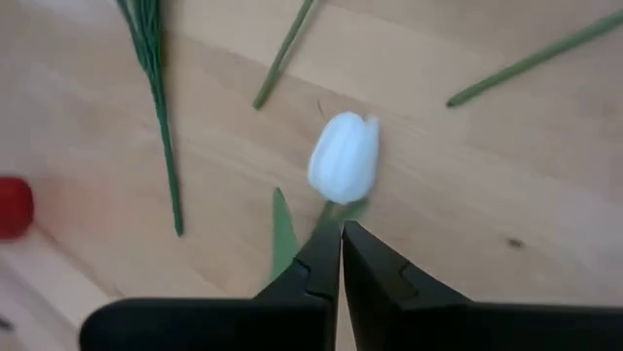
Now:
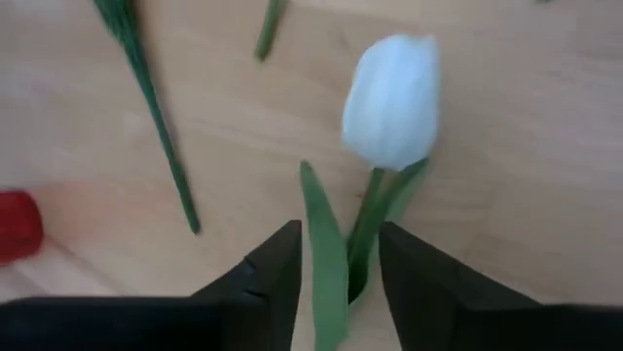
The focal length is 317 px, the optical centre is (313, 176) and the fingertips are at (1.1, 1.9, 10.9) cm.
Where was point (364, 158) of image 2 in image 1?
[320, 192]
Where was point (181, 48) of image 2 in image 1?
[196, 88]
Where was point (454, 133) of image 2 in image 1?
[387, 186]
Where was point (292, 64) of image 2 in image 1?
[279, 116]
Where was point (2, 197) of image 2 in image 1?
[1, 181]
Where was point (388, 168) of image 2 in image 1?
[336, 201]
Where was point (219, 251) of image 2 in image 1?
[198, 253]
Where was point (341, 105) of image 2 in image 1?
[309, 152]
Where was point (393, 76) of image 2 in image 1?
[344, 140]
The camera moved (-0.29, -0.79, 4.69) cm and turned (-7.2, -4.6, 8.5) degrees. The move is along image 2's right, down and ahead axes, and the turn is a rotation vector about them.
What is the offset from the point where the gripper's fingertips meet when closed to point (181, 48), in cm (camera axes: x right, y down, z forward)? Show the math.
Match in image 1: (196, 88)
Lens distortion: small
Without the rotation = (196, 88) rotated by (7.2, 4.6, -8.5) degrees = (205, 64)
Parallax in x = 205 - 181 = 24 px
Pixels from centre = 205 - 313 = -108 px
Depth = (focal length · move right - pixels from centre · move ahead) / parallax = (317 · (-0.29) - (-108) · 4.69) / 24 = (-91.93 - (-506.52)) / 24 = 414.59 / 24 = 17.3 cm
Right of the camera = (x - centre x) · depth / focal length = (181 - 313) · 17.3 / 317 = -7.2 cm
Down from the camera = (y - centre y) · depth / focal length = (48 - 176) · 17.3 / 317 = -7.0 cm
Offset = (right, down, depth) - fingertips = (-7.2, -7.0, 17.3) - (1.1, 1.9, 10.9) = (-8.3, -8.9, 6.4) cm
Would closing now pinch that exact spot? no
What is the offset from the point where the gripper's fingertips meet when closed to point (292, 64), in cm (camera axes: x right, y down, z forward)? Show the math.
Match in image 1: (279, 116)
Lens distortion: small
Without the rotation = (279, 116) rotated by (7.2, 4.6, -8.5) degrees = (292, 78)
Parallax in y = 78 - 64 = 14 px
Pixels from centre = 78 - 176 = -98 px
Depth = (focal length · move down - pixels from centre · move ahead) / parallax = (317 · (-0.79) - (-98) · 4.69) / 14 = (-250.43 - (-459.62)) / 14 = 209.19 / 14 = 14.9 cm
Right of the camera = (x - centre x) · depth / focal length = (292 - 313) · 14.9 / 317 = -1.0 cm
Down from the camera = (y - centre y) · depth / focal length = (64 - 176) · 14.9 / 317 = -5.3 cm
Offset = (right, down, depth) - fingertips = (-1.0, -5.3, 14.9) - (1.1, 1.9, 10.9) = (-2.1, -7.2, 4.0) cm
Would closing now pinch that exact spot? no
